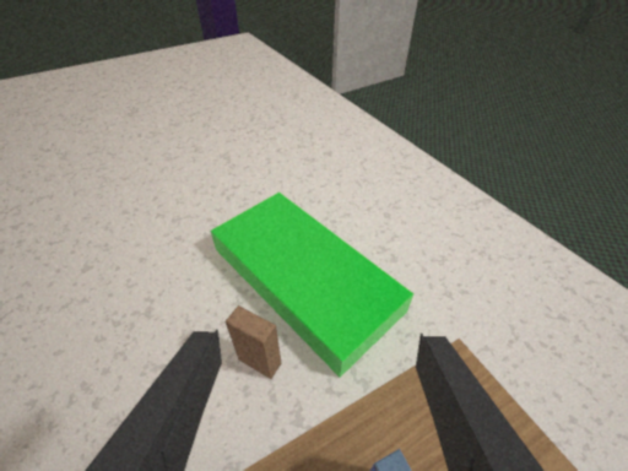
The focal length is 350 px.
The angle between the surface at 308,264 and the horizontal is 0°.
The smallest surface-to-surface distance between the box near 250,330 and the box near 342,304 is 2.4 centimeters.
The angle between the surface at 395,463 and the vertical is 90°.
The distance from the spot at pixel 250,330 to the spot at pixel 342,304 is 7.7 centimeters.
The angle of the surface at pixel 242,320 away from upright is 89°.
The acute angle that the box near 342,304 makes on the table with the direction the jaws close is 46°.
